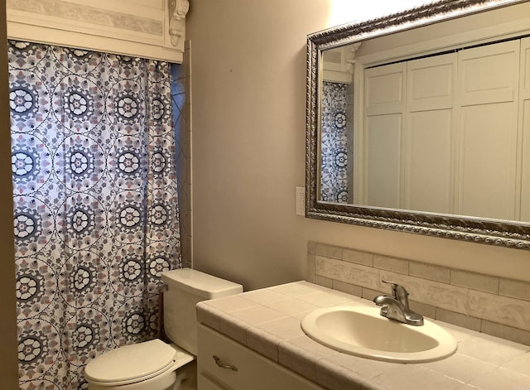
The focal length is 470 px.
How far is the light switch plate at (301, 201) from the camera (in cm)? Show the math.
Edge pixels: (300, 186), (300, 215)
Physical span ≈ 12.8 cm
Span in the image = 215 - 186 = 29 px
Depth = focal length × physical span / span in the image = 470 × 12.8 / 29 = 207.4 cm
